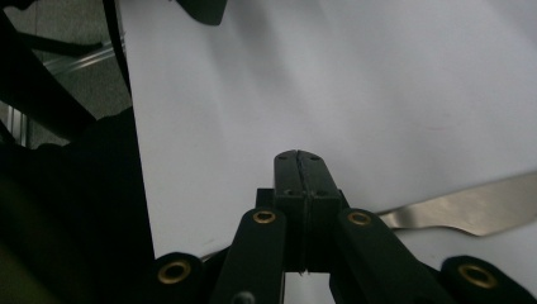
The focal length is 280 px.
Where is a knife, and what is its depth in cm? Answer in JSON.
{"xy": [469, 212], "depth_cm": 12.7}
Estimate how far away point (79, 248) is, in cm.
20.3
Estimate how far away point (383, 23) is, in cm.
17.0
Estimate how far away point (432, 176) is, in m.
0.135
